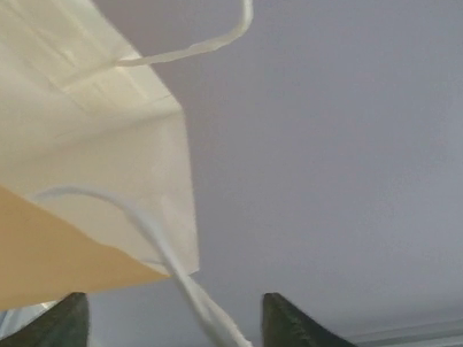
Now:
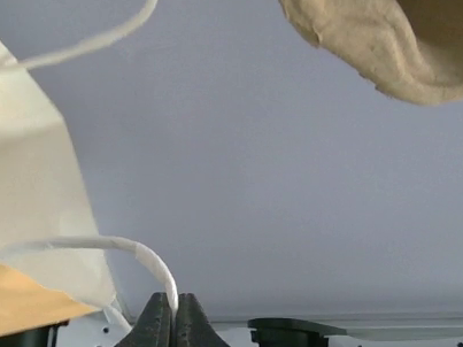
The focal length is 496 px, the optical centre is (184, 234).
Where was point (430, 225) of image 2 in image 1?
out of view
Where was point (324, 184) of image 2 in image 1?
[347, 199]
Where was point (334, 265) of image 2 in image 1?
[366, 286]
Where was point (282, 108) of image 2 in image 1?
[277, 112]
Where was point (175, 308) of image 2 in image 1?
on the gripper
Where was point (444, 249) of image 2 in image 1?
out of view
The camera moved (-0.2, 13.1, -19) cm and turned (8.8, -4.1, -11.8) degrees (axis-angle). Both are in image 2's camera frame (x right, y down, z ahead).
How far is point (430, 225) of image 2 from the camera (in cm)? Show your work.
Same point in image 1: out of view, so can't triangulate
Depth by eye ≈ 60.6 cm
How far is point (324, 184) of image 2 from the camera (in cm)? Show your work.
Same point in image 1: (347, 199)
Lens distortion: small
Without the rotation = (347, 199) rotated by (-8.8, 4.1, 11.8) degrees = (384, 314)
Parallax in y = 314 - 184 = 130 px
Pixels from centre = 314 - 234 = 80 px
Depth = (focal length * move down - pixels from centre * move ahead) / parallax = (496 * 13.1 - 80 * (-19)) / 130 = (6497.6 - (-1520)) / 130 = 8017.6 / 130 = 61.7 cm
